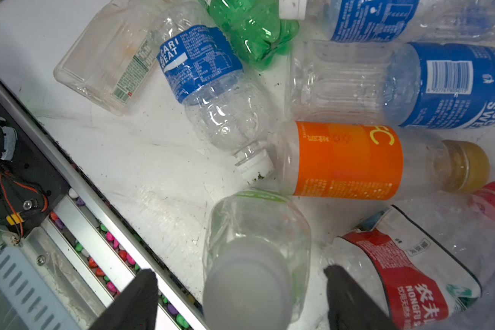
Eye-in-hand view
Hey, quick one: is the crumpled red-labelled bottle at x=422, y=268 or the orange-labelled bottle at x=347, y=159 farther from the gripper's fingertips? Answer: crumpled red-labelled bottle
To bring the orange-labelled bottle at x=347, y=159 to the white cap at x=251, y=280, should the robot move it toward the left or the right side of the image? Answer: left
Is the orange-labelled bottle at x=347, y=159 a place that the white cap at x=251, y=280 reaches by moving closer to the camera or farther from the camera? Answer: farther
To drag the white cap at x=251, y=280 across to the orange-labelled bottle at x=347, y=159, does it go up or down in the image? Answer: up
